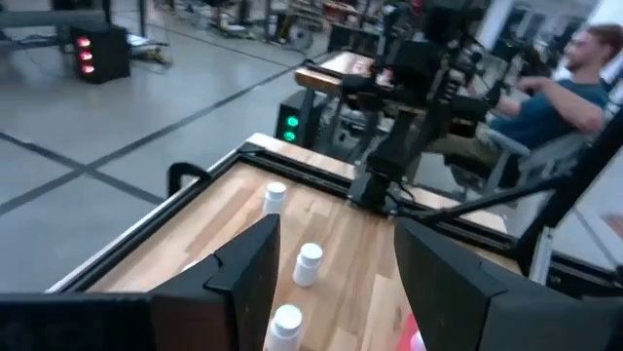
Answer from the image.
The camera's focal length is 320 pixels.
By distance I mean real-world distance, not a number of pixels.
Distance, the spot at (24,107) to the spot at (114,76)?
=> 0.92 m
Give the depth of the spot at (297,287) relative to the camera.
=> 0.54 m
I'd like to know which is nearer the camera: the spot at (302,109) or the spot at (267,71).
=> The spot at (302,109)
